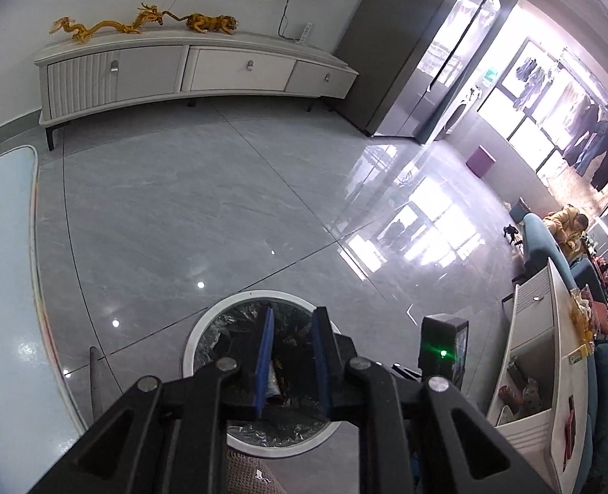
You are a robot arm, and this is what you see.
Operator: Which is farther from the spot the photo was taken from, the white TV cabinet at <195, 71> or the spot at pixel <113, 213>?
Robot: The white TV cabinet at <195, 71>
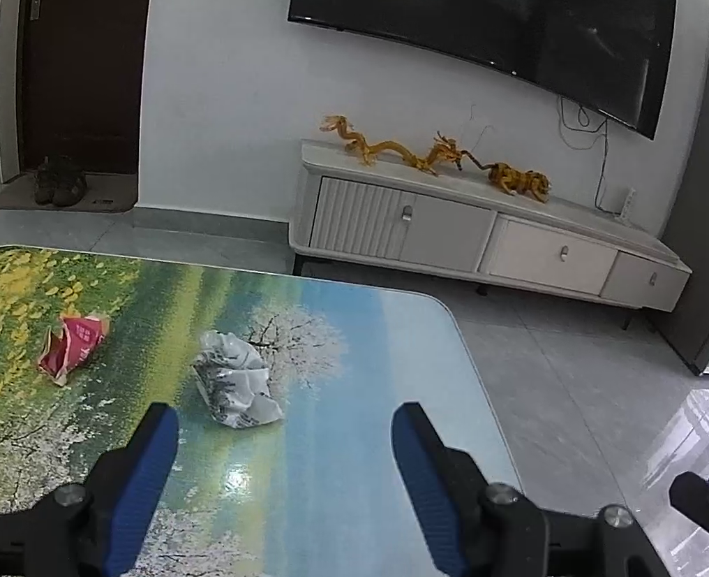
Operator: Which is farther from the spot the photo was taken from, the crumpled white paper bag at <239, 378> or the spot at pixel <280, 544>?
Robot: The crumpled white paper bag at <239, 378>
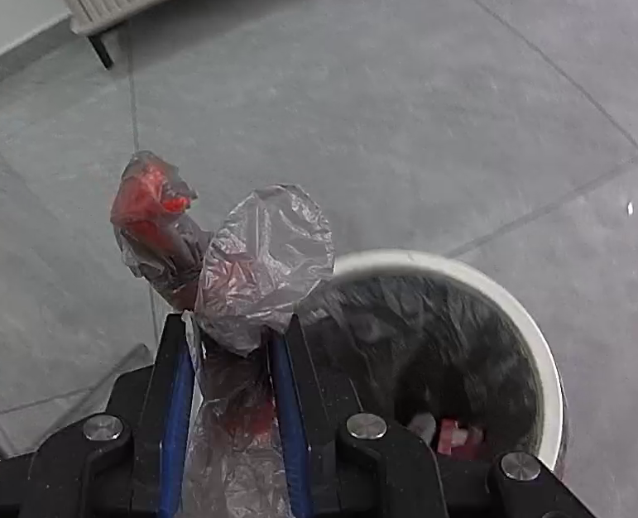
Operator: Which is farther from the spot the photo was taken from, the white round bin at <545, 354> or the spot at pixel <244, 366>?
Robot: The white round bin at <545, 354>
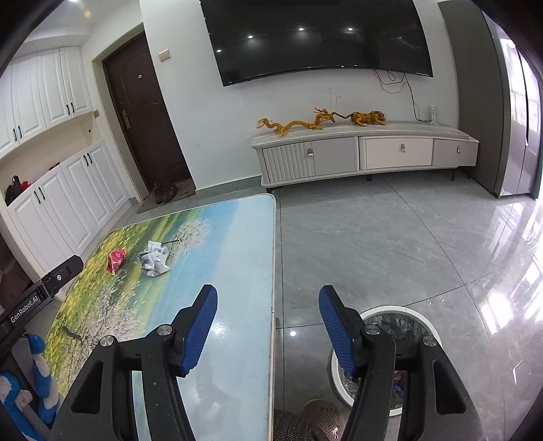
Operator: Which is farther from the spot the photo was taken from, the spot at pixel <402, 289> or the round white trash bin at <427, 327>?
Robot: The spot at pixel <402, 289>
